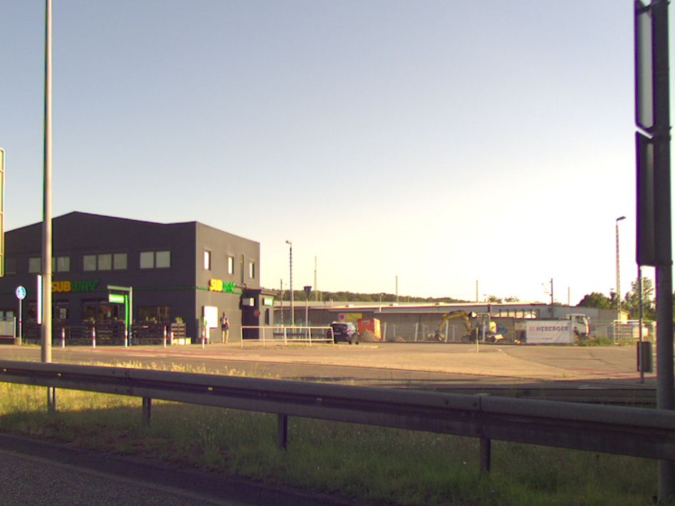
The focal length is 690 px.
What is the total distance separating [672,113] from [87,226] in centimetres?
4313

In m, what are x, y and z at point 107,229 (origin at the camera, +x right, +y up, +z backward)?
(-14.92, 1.52, -43.52)

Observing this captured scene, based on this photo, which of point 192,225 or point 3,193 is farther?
point 192,225

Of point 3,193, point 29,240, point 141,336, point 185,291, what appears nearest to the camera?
point 3,193

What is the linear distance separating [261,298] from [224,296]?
13.9 feet

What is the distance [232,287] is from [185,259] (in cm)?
557

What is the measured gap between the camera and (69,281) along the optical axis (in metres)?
44.1

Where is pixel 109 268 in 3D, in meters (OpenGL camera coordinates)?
(-14.82, -0.94, -43.21)

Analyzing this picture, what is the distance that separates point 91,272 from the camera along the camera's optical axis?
43.6 meters

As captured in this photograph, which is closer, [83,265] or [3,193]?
[3,193]

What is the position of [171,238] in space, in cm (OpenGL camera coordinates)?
(-1037, 87, -4207)

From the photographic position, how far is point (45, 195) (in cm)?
1304

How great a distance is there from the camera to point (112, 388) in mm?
7327

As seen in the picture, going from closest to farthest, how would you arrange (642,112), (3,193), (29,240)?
(642,112)
(3,193)
(29,240)

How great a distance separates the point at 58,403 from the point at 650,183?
7.62 metres

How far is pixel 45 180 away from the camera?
13098mm

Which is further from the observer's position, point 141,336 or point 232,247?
point 232,247

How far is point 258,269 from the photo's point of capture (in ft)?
168

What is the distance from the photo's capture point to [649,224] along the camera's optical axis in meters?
5.12

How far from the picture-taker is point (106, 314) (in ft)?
160

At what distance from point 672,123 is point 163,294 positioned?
3899 cm

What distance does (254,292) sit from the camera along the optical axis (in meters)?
48.3

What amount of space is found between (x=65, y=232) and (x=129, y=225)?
505 centimetres
